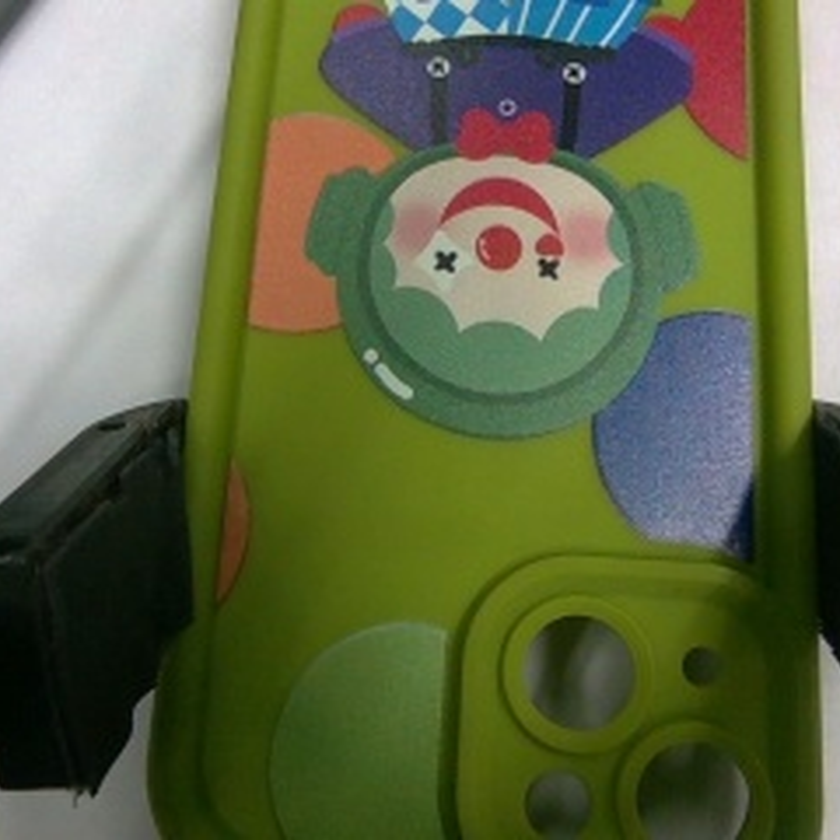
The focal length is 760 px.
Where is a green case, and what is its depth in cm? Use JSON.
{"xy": [495, 652], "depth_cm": 7.9}
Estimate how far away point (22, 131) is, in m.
0.122
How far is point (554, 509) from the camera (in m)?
0.083
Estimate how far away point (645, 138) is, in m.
0.091
